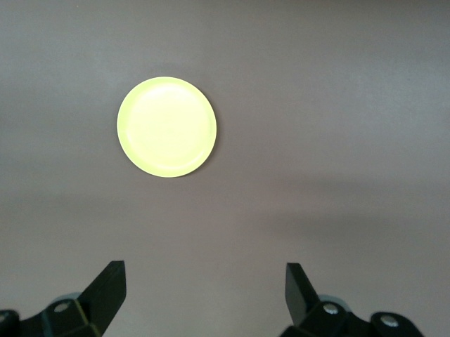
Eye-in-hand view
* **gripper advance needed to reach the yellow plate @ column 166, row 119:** 37cm
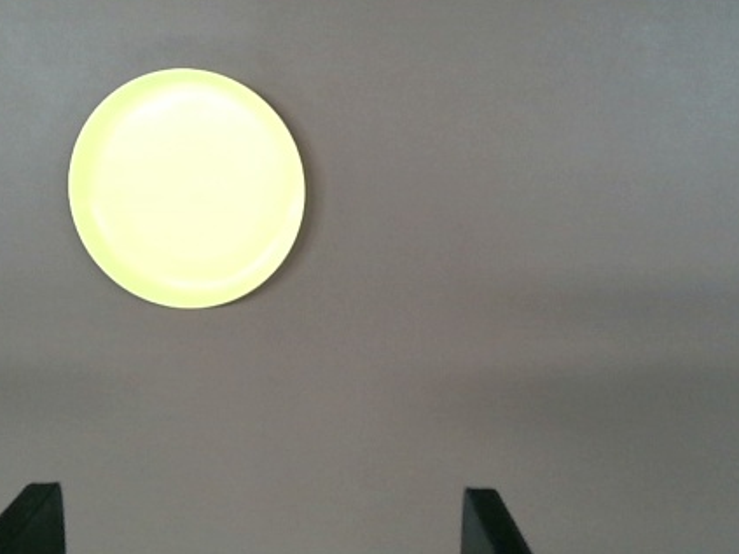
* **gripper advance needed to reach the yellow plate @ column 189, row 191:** 38cm
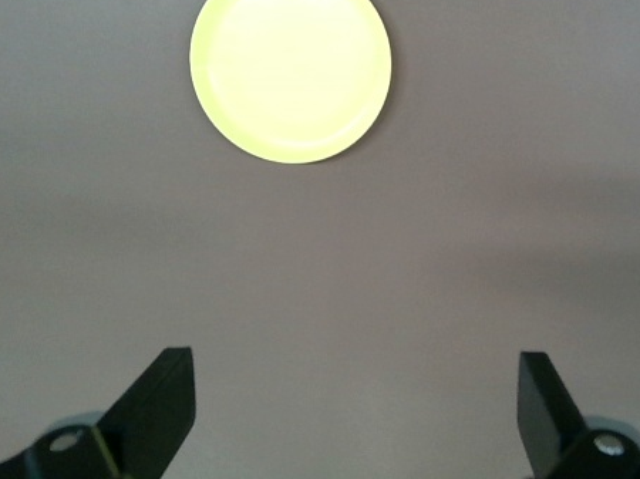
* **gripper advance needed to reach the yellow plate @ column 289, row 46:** 37cm
